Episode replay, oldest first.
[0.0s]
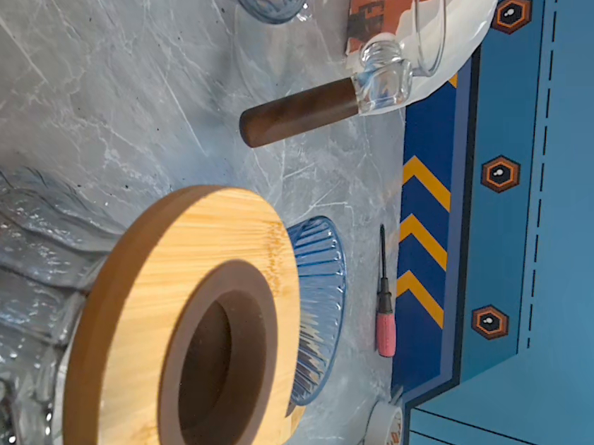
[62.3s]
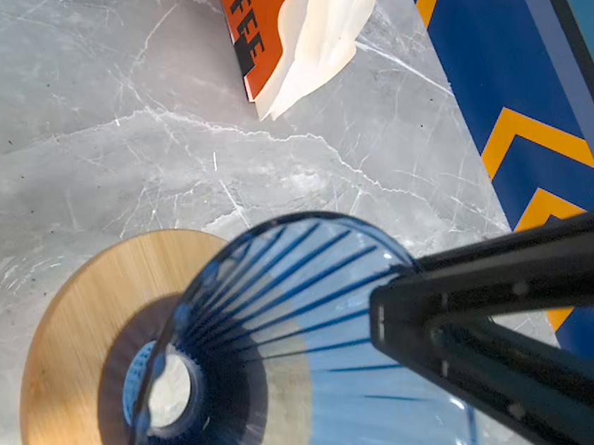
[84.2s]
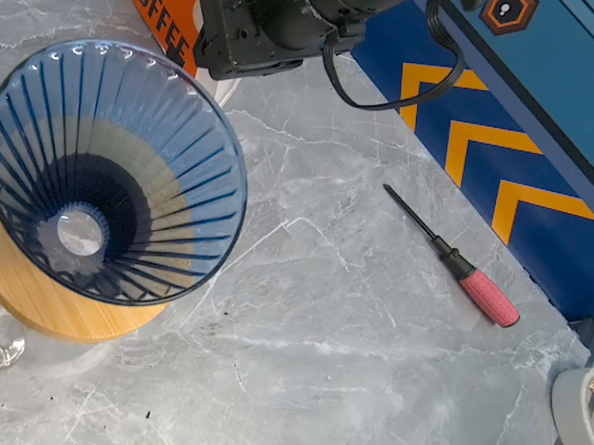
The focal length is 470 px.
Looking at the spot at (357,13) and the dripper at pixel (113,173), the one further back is the spot at (357,13).
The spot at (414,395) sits 0.44 metres from the camera.
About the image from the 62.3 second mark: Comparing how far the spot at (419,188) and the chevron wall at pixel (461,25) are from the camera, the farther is the chevron wall at pixel (461,25).
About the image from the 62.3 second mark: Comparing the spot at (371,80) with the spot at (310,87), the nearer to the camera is the spot at (310,87).
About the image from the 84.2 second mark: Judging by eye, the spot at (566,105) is 0.57 metres from the camera.
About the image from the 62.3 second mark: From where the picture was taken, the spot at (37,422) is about 0.11 metres away.
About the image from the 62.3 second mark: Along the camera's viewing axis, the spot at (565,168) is 0.55 metres out.
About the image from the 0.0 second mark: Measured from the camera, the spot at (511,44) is 0.75 metres away.
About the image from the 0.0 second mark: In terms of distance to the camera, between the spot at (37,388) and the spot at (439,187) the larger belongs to the spot at (439,187).
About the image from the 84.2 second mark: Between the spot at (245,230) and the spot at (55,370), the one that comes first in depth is the spot at (55,370).
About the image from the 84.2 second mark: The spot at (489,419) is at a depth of 0.48 metres.
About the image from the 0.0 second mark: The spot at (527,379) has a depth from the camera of 0.79 metres.
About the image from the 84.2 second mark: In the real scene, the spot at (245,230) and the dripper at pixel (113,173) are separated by 0.20 metres, point to point.
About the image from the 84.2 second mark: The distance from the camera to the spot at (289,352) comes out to 0.38 metres.
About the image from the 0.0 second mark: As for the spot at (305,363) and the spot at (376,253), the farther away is the spot at (376,253).
